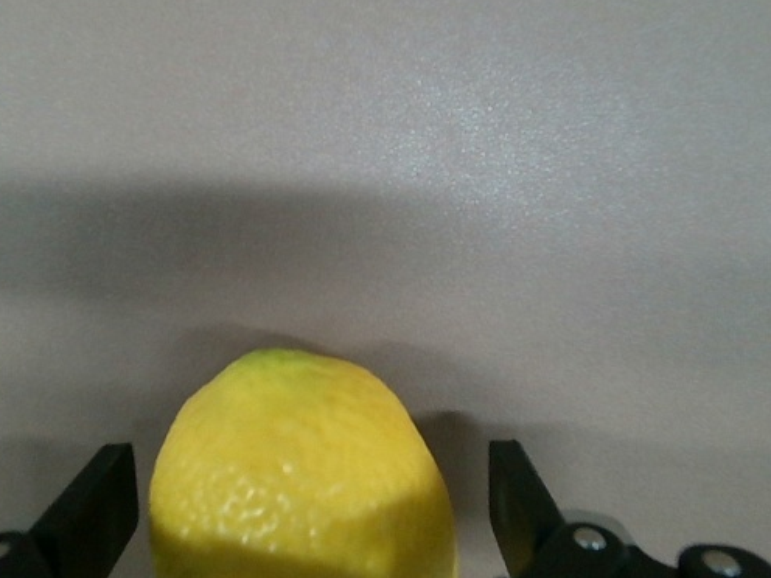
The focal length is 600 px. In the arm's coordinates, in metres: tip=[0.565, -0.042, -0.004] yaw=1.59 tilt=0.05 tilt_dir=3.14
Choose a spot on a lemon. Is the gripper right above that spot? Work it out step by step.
Lemon: at (299, 490)
Where the gripper would land: (313, 451)
Error right in the picture ≈ 0.000 m
Error up in the picture ≈ 0.017 m (measured in the arm's xy plane; from this camera angle, the point appears below the landing spot)
Picture right, in the arm's axes = (cos(yaw), sin(yaw)) = (cos(1.59), sin(1.59)) = (-0.019, 1.000)
Picture up, in the arm's axes = (-sin(yaw), cos(yaw)) = (-1.000, -0.019)
Move = error right * picture right + error up * picture up = 0.000 * (-0.019, 1.000) + 0.017 * (-1.000, -0.019) = (-0.017, 0.000) m
New position = tip + move = (0.565, -0.042) + (-0.017, 0.000) = (0.548, -0.042) m
Length of the move = sqrt((-0.017)^2 + 0.000^2) = 0.017 m
Lined up (within 0.02 m)? 0.017 < 0.02, so yes
